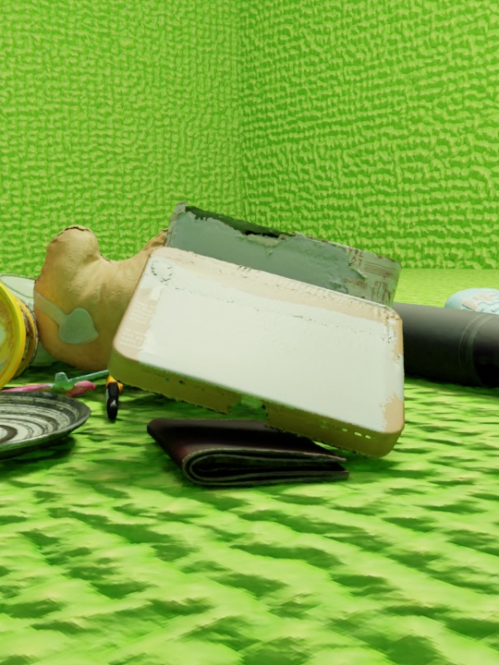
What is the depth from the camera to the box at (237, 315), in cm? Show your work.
Opposite edges: (116, 331), (404, 417)
Real size parallel to the image plane: about 21.4 cm
Size in the image = sqrt((404 - 116)^2 + (417 - 331)^2) = 301 px
Focal length: about 850 px
Depth = focal length * real size / size in the image = 850 * 21.4 / 301 = 60.4 cm
